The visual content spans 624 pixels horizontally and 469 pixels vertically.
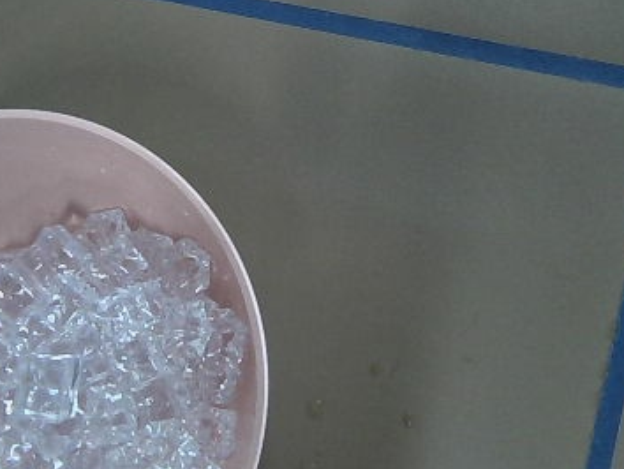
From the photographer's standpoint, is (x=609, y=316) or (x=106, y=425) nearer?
(x=106, y=425)

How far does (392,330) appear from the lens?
0.376 metres

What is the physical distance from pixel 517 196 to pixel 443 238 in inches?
1.51

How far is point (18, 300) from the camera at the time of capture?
35.0cm

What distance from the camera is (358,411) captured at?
0.376m

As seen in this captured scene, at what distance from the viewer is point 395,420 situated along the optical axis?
37.4 cm

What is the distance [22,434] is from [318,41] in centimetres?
22.0

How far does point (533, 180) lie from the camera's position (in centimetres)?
37.1

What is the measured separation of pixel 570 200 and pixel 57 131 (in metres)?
0.223

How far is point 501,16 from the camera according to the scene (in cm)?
37.6

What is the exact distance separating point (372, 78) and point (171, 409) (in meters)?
0.175

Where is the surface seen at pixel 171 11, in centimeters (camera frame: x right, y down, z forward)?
(-6.9, -11.1, 39.7)

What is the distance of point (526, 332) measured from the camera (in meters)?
0.368

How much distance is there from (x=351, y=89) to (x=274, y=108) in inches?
1.50

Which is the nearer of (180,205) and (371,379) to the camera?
(180,205)

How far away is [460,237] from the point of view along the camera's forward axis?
1.226 ft

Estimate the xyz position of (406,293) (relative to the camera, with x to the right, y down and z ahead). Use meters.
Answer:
(0.043, 0.027, 0.376)

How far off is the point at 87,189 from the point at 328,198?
0.111 meters

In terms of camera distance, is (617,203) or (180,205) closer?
(180,205)

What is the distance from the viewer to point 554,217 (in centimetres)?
36.9

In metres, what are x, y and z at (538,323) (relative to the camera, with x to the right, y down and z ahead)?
(0.100, 0.039, 0.368)
